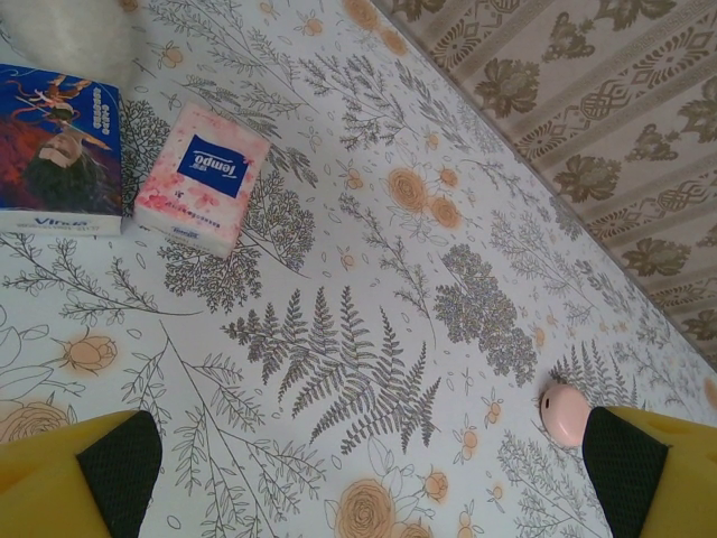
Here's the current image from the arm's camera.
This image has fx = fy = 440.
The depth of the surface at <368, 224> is 326 millimeters.
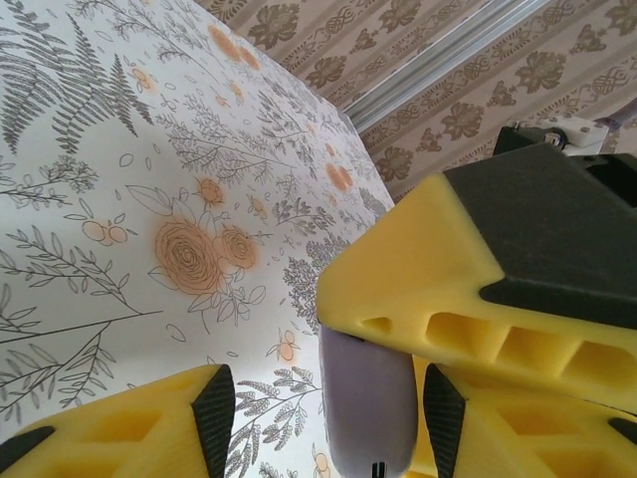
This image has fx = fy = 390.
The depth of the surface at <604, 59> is 572 millimeters.
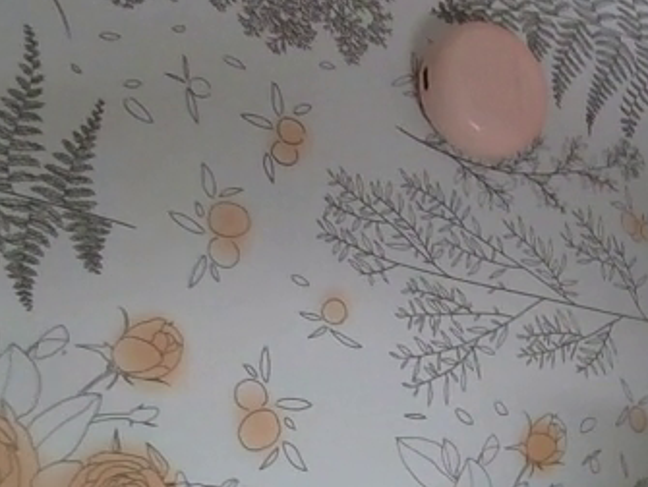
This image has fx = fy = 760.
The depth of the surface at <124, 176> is 214 millimeters.
